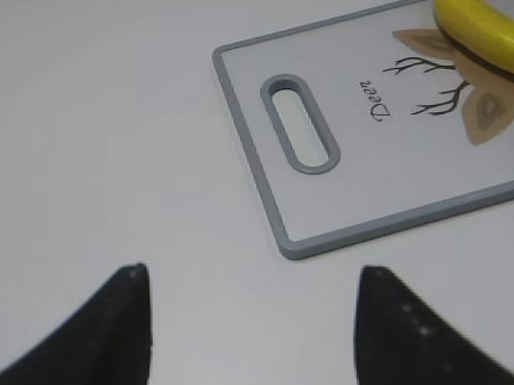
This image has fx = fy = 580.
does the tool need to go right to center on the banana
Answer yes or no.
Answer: yes
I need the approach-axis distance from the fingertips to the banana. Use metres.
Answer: 0.353
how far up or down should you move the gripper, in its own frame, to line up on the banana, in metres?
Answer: 0.001 up
